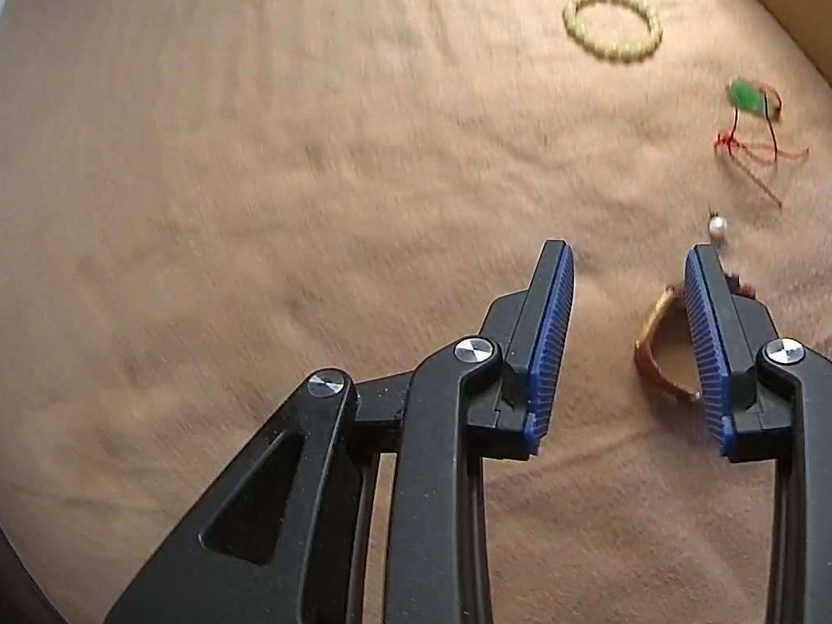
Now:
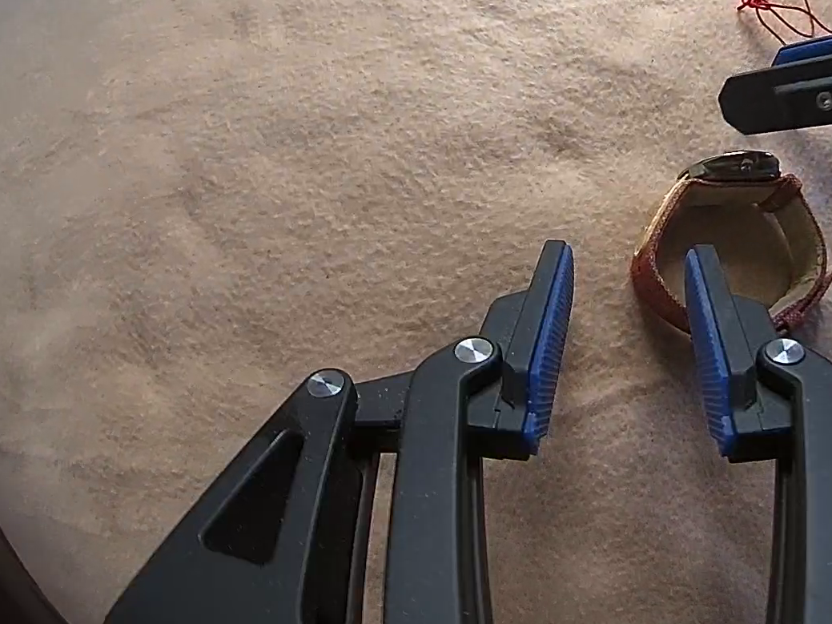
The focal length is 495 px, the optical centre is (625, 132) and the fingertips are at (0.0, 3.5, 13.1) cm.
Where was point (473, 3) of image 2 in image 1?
[508, 151]
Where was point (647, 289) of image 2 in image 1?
[646, 369]
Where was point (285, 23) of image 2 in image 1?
[355, 162]
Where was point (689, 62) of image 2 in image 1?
[676, 195]
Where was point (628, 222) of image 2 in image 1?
[632, 321]
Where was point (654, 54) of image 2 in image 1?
[649, 189]
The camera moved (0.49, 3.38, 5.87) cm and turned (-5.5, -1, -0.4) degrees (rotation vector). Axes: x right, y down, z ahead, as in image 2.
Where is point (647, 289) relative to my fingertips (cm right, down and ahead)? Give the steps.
In image 1: (646, 369)
Lens distortion: too large to triangulate
Depth ≈ 13.2 cm
Right of the camera = (x − centre x) × depth ÷ focal length = (647 − 625) × 13.2 ÷ 495 = 0.6 cm
Down from the camera = (y − centre y) × depth ÷ focal length = (289 − 132) × 13.2 ÷ 495 = 4.2 cm
From the fingertips = (right, down, depth) − fingertips = (0.6, 4.2, 13.2) − (0.0, 3.5, 13.1) = (0.6, 0.7, 0.1) cm
Between the fingers? yes
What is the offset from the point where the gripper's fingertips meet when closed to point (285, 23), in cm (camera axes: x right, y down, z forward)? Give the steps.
In image 1: (355, 162)
Lens distortion: too large to triangulate
Depth ≈ 14.9 cm
Right of the camera ≈ -12.7 cm
Down from the camera ≈ -4.1 cm
From the fingertips = (right, down, depth) − fingertips = (-12.7, -4.1, 14.9) − (0.0, 3.5, 13.1) = (-12.7, -7.6, 1.8) cm
Between the fingers? no
